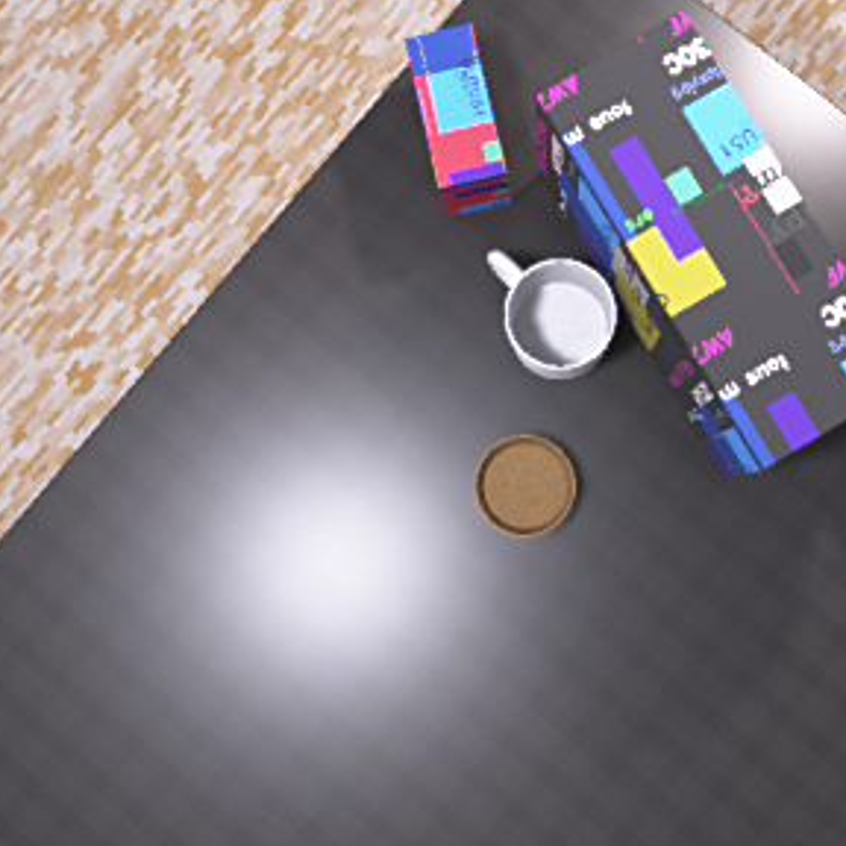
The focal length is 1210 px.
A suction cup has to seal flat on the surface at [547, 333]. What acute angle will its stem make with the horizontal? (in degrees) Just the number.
90
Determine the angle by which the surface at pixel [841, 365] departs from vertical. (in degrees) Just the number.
90
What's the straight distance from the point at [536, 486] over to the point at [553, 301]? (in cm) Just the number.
13.3
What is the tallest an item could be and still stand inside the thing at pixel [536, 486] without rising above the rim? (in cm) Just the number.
1.5
